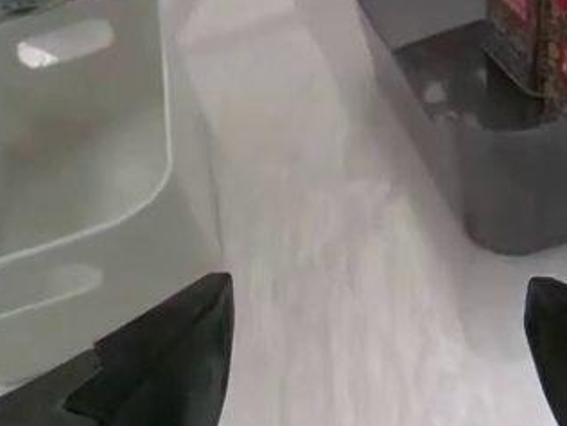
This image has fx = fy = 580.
Looking at the point at (564, 13) and the point at (300, 148), the one further back is the point at (300, 148).
Looking at the point at (126, 247) and the point at (336, 310), the one further back is the point at (336, 310).
Looking at the point at (221, 353) and the point at (209, 193), the one further back is the point at (209, 193).
